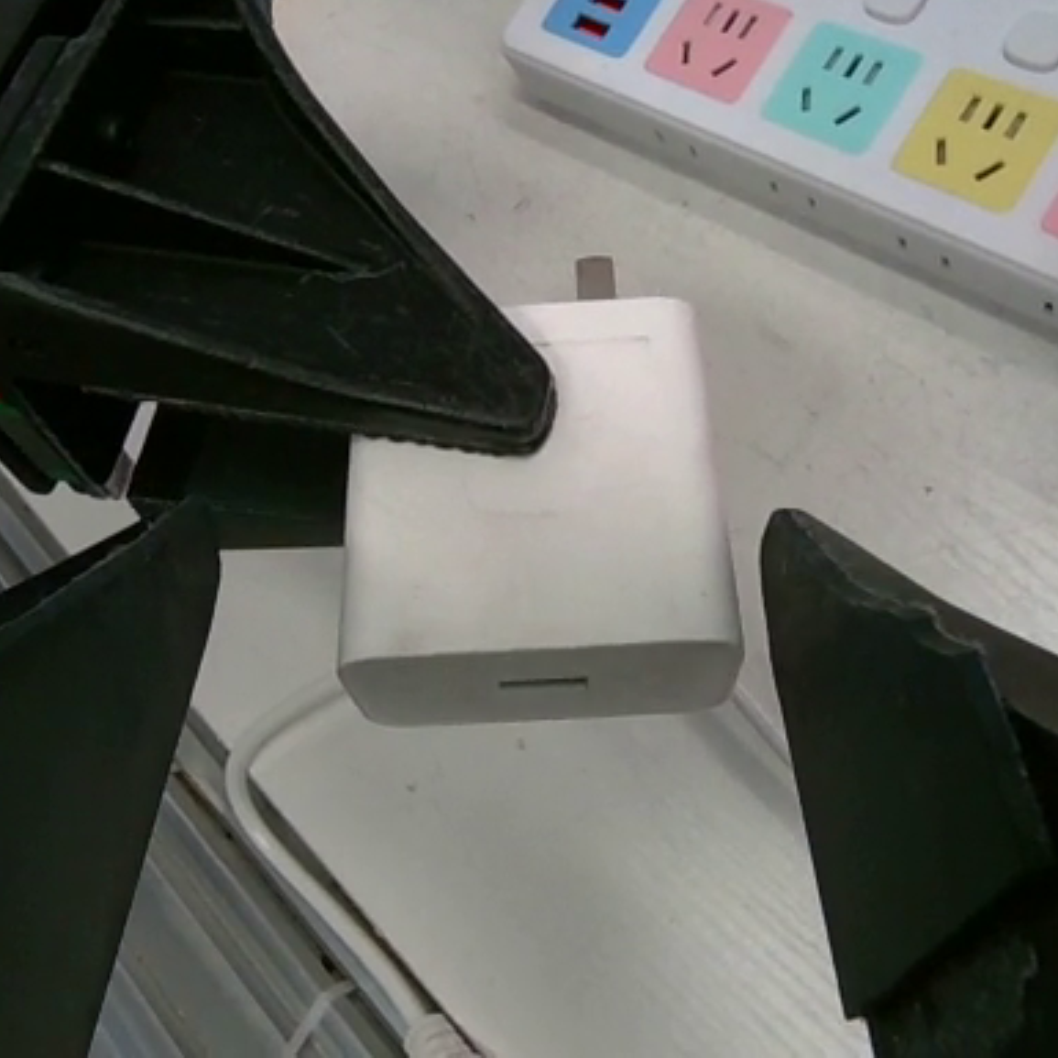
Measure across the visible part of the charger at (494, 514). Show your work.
Real span ≈ 5.1 cm
Endpoints: (347, 523), (720, 501)
Span in pixels = √((720 − 347)² + (523 − 501)²) = 374 px
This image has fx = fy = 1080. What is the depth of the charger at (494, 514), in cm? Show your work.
Distance from the camera = focal length × real span ÷ span in pixels = 1080 × 5.1 ÷ 374 = 14.7 cm
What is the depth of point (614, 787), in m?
0.301
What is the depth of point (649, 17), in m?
0.334
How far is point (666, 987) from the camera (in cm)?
28.1
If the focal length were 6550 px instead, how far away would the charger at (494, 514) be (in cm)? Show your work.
Distance from the camera = focal length × real span ÷ span in pixels = 6550 × 5.1 ÷ 374 = 89.3 cm
